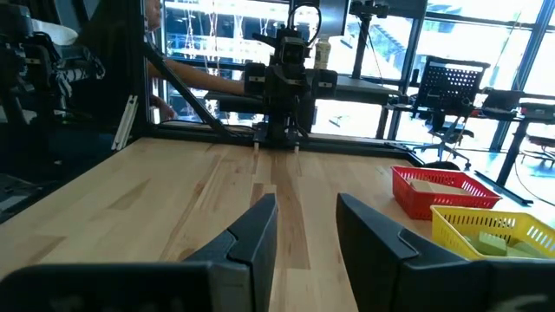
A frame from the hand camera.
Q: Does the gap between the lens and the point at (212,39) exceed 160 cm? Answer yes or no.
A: Yes.
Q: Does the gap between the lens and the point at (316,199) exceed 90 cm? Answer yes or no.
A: No.
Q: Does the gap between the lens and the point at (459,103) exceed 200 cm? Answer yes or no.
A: Yes.
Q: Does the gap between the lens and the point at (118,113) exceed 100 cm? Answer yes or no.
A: No.
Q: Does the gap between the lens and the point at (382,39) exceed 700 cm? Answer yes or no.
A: No.
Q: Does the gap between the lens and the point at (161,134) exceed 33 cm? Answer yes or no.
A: Yes.
